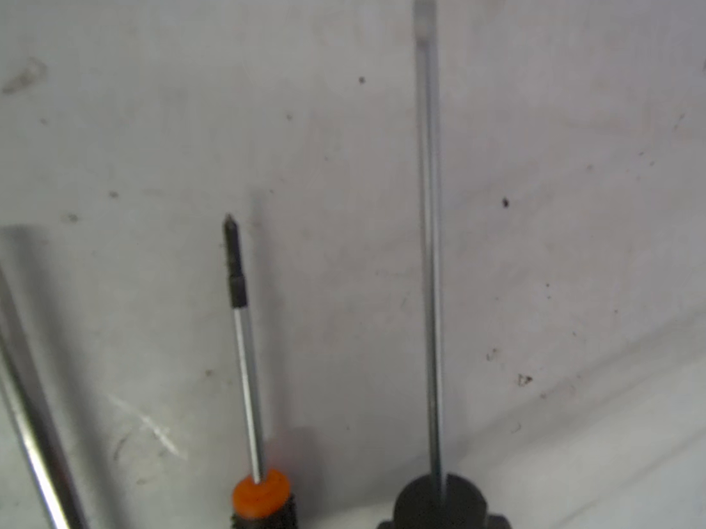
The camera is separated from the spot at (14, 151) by 8 centimetres.
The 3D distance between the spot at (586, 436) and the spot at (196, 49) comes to 12 centimetres.
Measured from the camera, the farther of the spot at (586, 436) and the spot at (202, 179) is the spot at (586, 436).
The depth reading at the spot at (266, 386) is 9 centimetres.
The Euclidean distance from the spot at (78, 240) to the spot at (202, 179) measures 2 centimetres.
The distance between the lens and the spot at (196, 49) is 8 centimetres.
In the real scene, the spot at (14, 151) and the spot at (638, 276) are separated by 13 centimetres, point to point.
